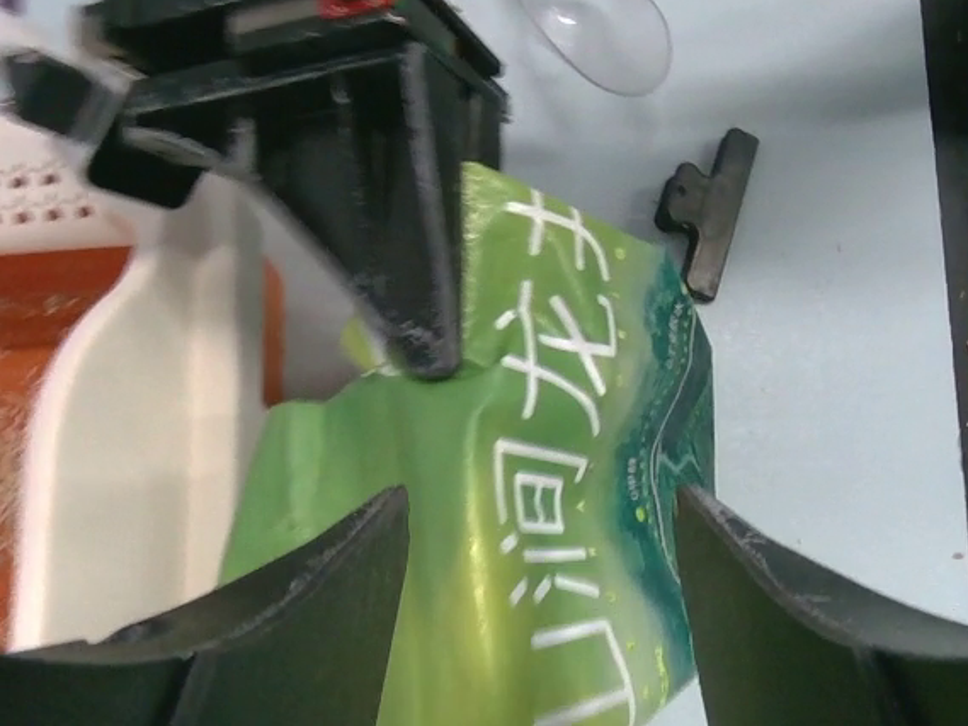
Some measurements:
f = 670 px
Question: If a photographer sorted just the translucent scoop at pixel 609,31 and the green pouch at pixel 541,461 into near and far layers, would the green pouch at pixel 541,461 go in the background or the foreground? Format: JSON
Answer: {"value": "the foreground"}

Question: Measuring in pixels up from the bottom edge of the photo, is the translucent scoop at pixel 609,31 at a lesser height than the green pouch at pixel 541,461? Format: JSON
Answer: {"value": "no"}

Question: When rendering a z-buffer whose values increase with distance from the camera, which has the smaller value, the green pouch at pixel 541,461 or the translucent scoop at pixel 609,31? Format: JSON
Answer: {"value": "the green pouch"}

